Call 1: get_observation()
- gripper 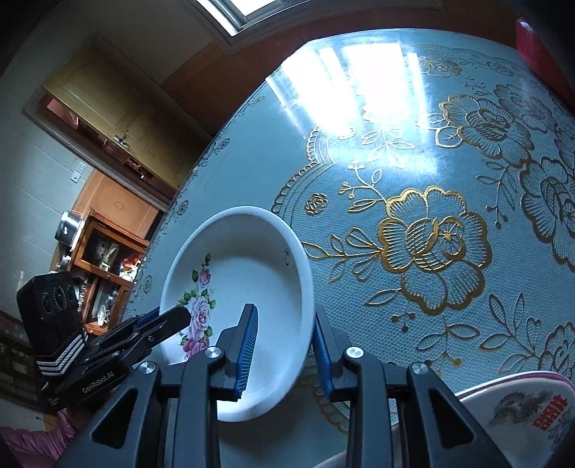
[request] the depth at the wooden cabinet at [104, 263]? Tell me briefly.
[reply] Depth: 1505 mm.
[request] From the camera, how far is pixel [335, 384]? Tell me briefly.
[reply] Looks like 69 mm.
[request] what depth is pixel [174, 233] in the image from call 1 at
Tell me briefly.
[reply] About 291 mm.
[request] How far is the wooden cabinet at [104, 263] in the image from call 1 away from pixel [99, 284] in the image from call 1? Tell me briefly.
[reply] About 202 mm apart.
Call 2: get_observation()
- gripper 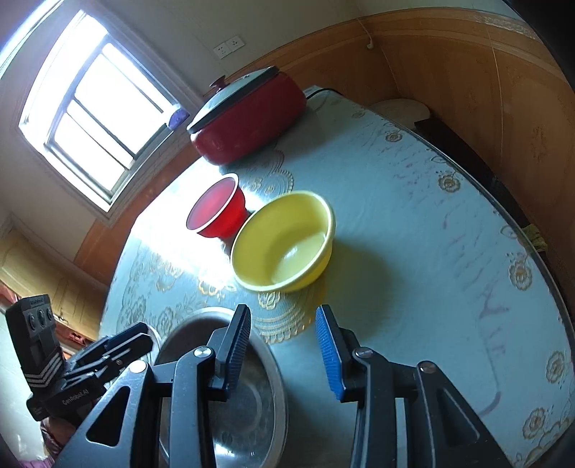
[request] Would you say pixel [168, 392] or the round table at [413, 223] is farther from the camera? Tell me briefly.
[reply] Looks like the round table at [413, 223].
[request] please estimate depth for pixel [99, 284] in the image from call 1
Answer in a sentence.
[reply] I'd estimate 1450 mm.
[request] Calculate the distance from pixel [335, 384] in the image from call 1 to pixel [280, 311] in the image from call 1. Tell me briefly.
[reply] Close to 73 mm.
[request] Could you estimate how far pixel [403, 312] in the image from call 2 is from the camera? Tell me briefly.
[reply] Roughly 157 mm.
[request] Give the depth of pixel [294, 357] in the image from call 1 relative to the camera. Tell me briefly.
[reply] 100 mm or so.
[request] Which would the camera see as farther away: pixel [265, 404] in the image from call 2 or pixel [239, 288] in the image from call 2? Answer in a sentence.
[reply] Pixel [239, 288] in the image from call 2 is further.
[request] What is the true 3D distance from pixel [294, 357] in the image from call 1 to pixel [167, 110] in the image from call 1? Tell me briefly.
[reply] Around 2543 mm.
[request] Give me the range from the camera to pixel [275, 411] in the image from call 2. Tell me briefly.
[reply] About 109 mm from the camera.
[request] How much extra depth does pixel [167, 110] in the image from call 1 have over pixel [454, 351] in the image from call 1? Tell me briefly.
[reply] Roughly 1639 mm farther from the camera.
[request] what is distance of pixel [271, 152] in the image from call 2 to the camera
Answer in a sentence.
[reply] That's 444 mm.
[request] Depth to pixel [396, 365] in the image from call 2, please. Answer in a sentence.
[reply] Pixel [396, 365] in the image from call 2 sits about 72 mm away.
